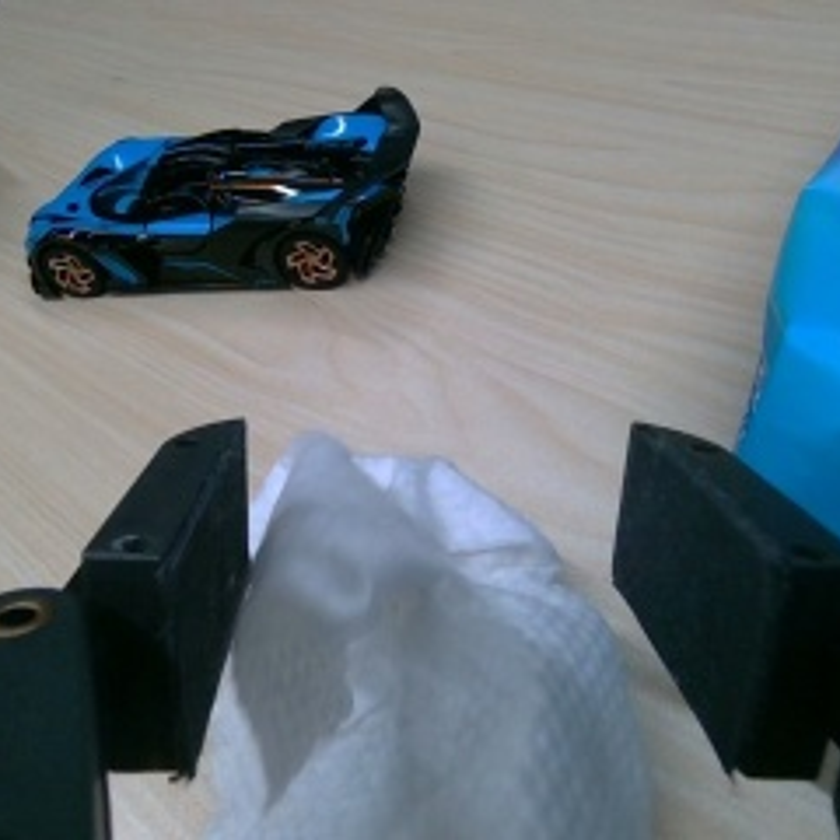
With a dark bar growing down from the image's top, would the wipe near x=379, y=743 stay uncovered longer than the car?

Yes.

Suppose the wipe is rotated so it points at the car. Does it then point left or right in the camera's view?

Left.

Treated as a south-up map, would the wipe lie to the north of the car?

Yes.

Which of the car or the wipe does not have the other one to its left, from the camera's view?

The car.

